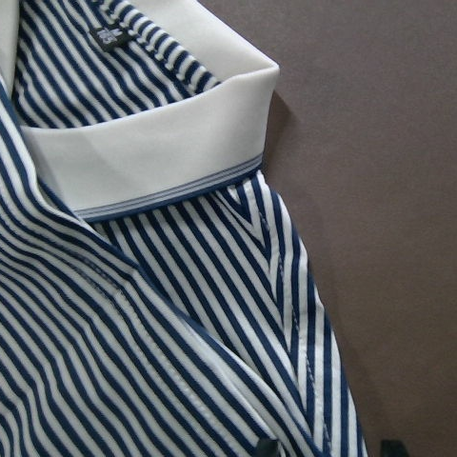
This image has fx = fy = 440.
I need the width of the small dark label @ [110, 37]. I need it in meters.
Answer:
Approximately 0.013 meters.
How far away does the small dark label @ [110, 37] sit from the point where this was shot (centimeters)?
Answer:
About 19.4 centimeters.
